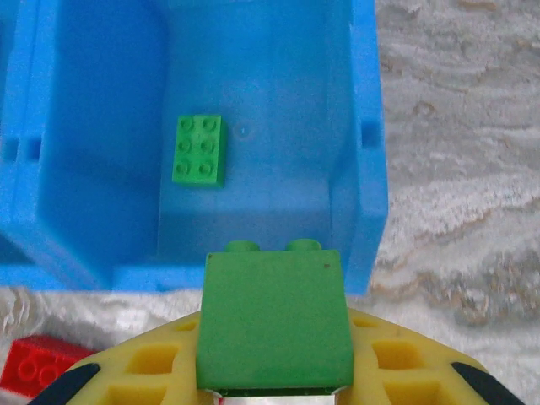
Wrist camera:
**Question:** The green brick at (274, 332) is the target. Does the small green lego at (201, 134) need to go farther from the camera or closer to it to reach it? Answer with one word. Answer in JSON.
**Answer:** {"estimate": "closer"}

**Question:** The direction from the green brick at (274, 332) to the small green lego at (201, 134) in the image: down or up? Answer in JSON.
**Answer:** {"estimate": "up"}

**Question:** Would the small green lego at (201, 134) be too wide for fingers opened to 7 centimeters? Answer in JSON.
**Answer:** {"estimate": false}

